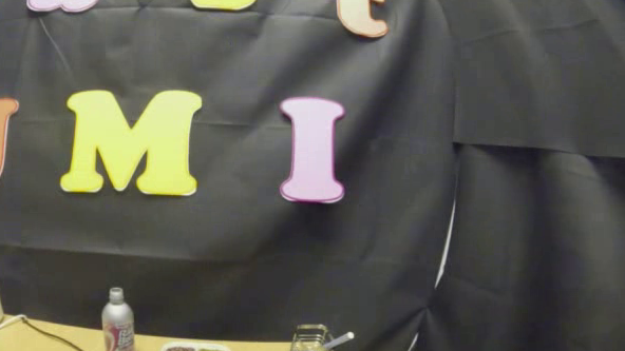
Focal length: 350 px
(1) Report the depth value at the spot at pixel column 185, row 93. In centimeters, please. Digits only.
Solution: 80.5
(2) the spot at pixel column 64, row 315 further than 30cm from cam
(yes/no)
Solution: yes
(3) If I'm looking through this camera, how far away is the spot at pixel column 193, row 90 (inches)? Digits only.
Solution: 32.3
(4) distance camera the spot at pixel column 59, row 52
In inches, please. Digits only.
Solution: 27.6
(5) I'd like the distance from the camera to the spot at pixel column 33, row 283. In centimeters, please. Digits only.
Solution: 61.3
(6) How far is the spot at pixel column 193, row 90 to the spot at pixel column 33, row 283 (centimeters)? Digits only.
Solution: 72.1
